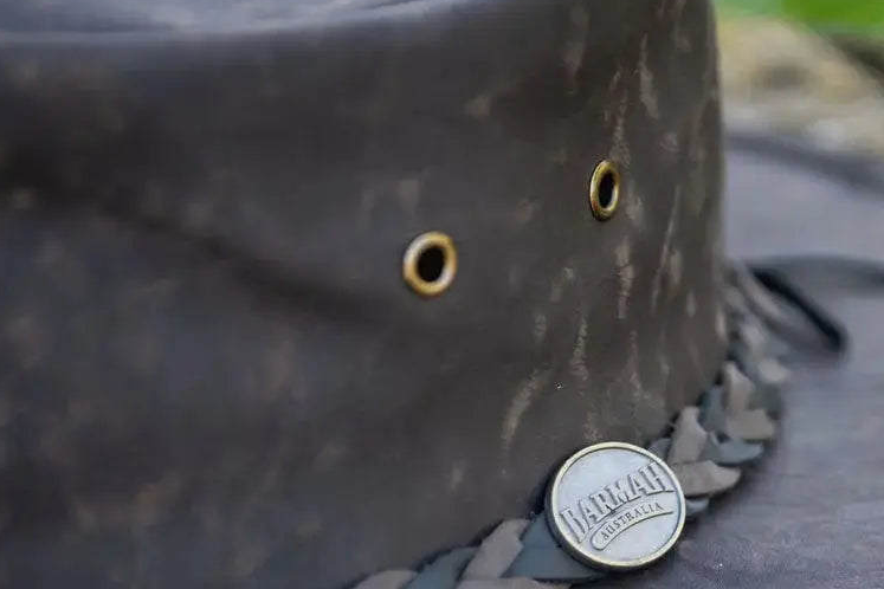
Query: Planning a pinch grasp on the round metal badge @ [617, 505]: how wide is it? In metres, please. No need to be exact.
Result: 0.02 metres
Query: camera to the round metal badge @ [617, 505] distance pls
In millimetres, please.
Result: 385 millimetres
